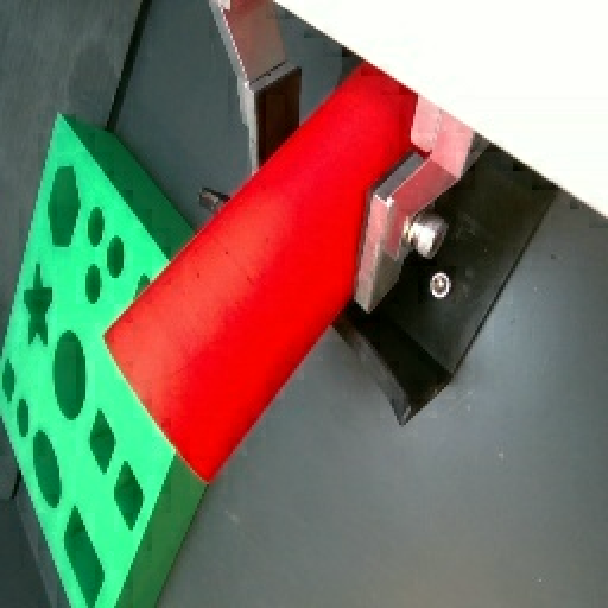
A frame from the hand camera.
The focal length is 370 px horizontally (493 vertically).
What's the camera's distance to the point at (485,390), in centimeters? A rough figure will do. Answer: 18 cm
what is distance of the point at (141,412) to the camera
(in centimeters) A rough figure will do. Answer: 24 cm
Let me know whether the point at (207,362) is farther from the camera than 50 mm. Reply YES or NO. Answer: YES
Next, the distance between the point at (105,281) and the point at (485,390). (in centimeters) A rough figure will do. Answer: 25 cm
